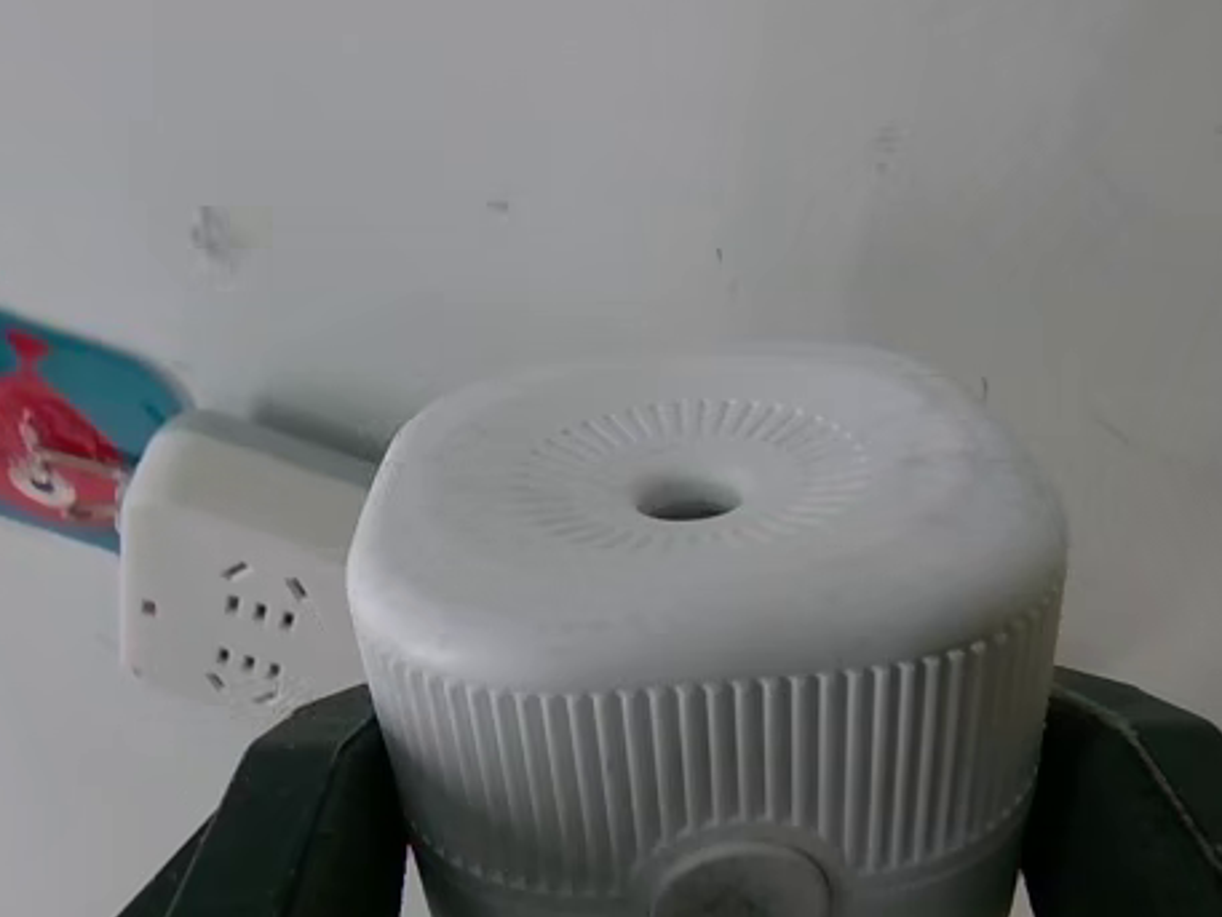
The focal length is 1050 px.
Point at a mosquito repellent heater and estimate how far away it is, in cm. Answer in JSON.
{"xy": [709, 675], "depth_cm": 6.9}
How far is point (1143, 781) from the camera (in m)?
0.073
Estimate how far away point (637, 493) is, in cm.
9.0
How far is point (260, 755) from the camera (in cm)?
8.0
